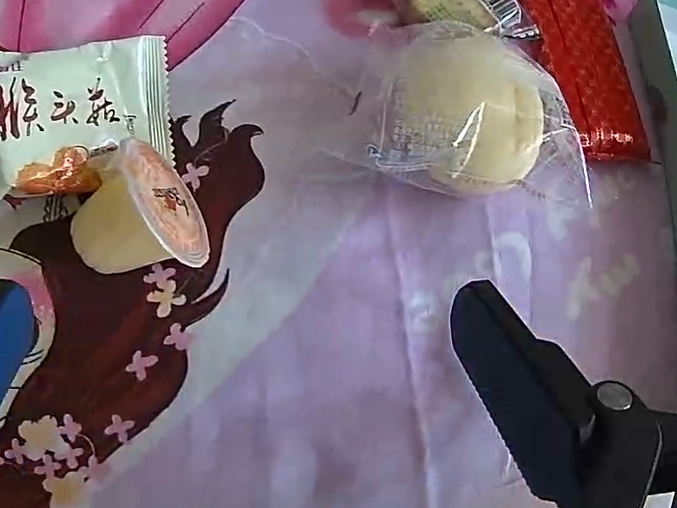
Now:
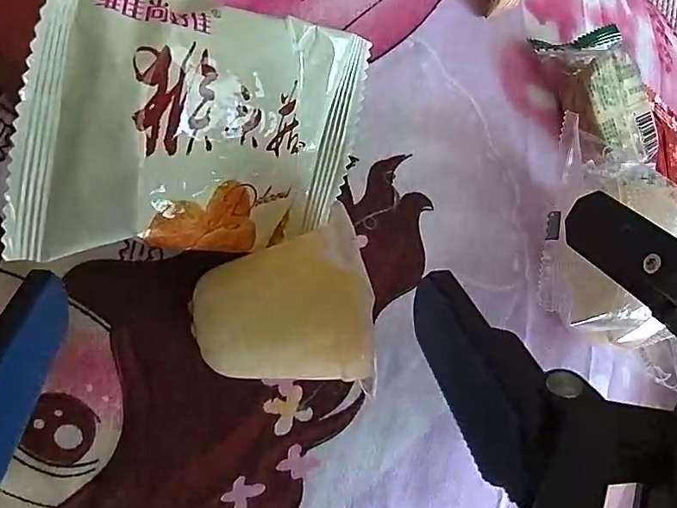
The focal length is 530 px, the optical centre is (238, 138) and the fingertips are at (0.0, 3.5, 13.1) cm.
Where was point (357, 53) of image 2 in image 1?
[154, 46]
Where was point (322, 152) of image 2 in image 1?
[149, 116]
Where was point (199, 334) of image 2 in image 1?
[81, 251]
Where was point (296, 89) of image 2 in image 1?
[101, 82]
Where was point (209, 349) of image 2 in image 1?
[85, 255]
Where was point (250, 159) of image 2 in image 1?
[76, 131]
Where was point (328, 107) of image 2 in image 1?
[141, 87]
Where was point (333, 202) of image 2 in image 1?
[145, 147]
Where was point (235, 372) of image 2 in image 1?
[110, 272]
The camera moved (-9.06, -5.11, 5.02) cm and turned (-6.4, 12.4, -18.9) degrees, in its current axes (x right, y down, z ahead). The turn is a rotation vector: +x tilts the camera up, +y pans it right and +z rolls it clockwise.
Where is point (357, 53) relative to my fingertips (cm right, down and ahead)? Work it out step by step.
In image 1: (154, 46)
Lens distortion: small
With the camera's turn undone = (154, 46) rotated by (6.4, -12.4, 18.9) degrees = (77, -67)
Parallax in x = 77 − 357 = -280 px
Pixels from centre = 77 − 238 = -161 px
Depth = (focal length × move right − pixels from centre × move ahead) ÷ parallax = (530 × (-9.06) − (-161) × 5.02) ÷ (-280) = (-4801.8 − (-808.22)) ÷ (-280) = -3993.58 ÷ (-280) = 14.3 cm
Right of the camera = (x − centre x) × depth ÷ focal length = (357 − 238) × 14.3 ÷ 530 = 3.2 cm
Down from the camera = (y − centre y) × depth ÷ focal length = (53 − 138) × 14.3 ÷ 530 = -2.3 cm
Offset = (right, down, depth) − fingertips = (3.2, -2.3, 14.3) − (0.0, 3.5, 13.1) = (3.2, -5.8, 1.2) cm
Between the fingers? no
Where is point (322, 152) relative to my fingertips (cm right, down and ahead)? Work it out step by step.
In image 1: (149, 116)
Lens distortion: small
With the camera's turn undone = (149, 116) rotated by (6.4, -12.4, 18.9) degrees = (48, 4)
Parallax in x = 48 − 322 = -274 px
Pixels from centre = 48 − 238 = -190 px
Depth = (focal length × move right − pixels from centre × move ahead) ÷ parallax = (530 × (-9.06) − (-190) × 5.02) ÷ (-274) = (-4801.8 − (-953.8)) ÷ (-274) = -3848 ÷ (-274) = 14.0 cm
Right of the camera = (x − centre x) × depth ÷ focal length = (322 − 238) × 14.0 ÷ 530 = 2.2 cm
Down from the camera = (y − centre y) × depth ÷ focal length = (152 − 138) × 14.0 ÷ 530 = 0.4 cm
Offset = (right, down, depth) − fingertips = (2.2, 0.4, 14.0) − (0.0, 3.5, 13.1) = (2.2, -3.1, 0.9) cm
Between the fingers? no
